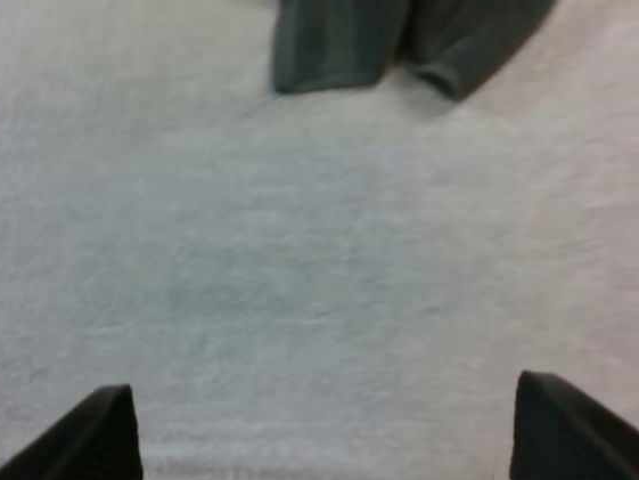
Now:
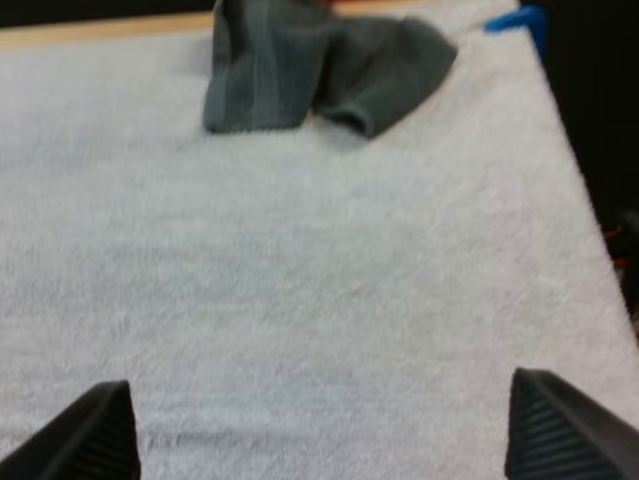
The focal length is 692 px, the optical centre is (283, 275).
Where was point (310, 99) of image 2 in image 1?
[391, 49]
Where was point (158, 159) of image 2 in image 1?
[226, 128]
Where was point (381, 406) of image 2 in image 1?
[458, 448]
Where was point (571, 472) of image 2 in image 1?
on the gripper
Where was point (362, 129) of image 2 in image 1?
[449, 91]
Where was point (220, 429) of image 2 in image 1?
[299, 462]
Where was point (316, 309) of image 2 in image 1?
[393, 328]
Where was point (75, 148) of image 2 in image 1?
[140, 113]
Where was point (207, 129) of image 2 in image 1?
[276, 88]
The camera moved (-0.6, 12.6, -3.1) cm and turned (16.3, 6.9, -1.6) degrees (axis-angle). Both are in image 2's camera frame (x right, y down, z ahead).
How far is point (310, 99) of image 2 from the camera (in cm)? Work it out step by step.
In image 1: (391, 49)
Lens distortion: small
Without the rotation = (391, 49) rotated by (-16.3, -6.9, 1.6) degrees = (306, 257)
Disparity in y = 257 - 99 = 158 px
Pixels from centre = 257 - 275 = -18 px
Depth = (focal length * move down - pixels from centre * move ahead) / disparity = (692 * 12.6 - (-18) * (-3.1)) / 158 = (8719.2 - 55.8) / 158 = 8663.4 / 158 = 54.8 cm
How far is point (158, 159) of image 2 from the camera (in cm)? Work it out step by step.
In image 1: (226, 128)
Lens distortion: small
Without the rotation = (226, 128) rotated by (-16.3, -6.9, 1.6) degrees = (144, 324)
Disparity in y = 324 - 159 = 165 px
Pixels from centre = 324 - 275 = 49 px
Depth = (focal length * move down - pixels from centre * move ahead) / disparity = (692 * 12.6 - 49 * (-3.1)) / 165 = (8719.2 - (-151.9)) / 165 = 8871.1 / 165 = 53.8 cm
